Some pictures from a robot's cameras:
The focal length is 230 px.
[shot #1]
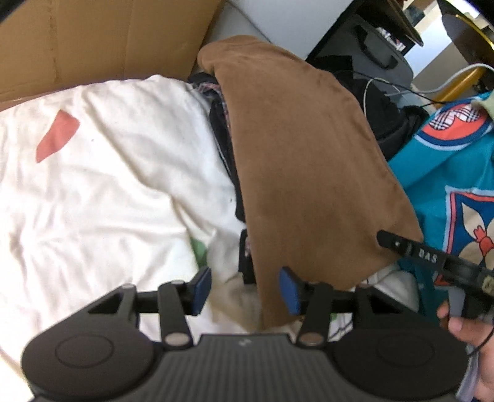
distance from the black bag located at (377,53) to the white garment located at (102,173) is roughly 29 inches
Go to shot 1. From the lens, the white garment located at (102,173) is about 8 inches away.
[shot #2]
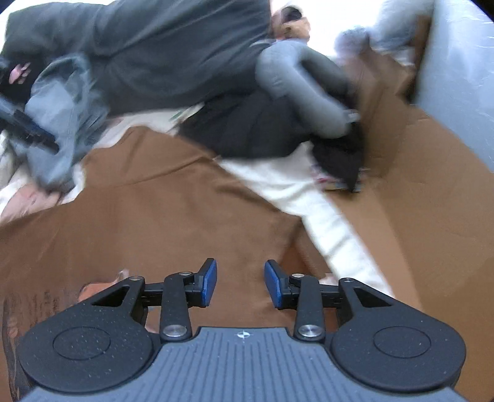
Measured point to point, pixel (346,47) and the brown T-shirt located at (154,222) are 25 inches apart.
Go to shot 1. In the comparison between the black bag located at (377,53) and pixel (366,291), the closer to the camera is pixel (366,291).
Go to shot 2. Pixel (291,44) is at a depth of 18 inches.
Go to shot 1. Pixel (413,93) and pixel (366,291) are 33 inches apart.
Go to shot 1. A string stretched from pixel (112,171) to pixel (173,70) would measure 8 inches.
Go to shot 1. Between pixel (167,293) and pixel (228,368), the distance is 2 inches.
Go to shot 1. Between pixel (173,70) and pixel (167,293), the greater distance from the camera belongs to pixel (173,70).
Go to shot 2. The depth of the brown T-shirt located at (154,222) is 12 inches.
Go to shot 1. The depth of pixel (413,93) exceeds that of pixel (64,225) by 15 inches.
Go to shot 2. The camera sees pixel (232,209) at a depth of 13 inches.
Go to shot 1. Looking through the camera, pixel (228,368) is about 2 inches away.
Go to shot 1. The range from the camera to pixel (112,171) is 8 inches.
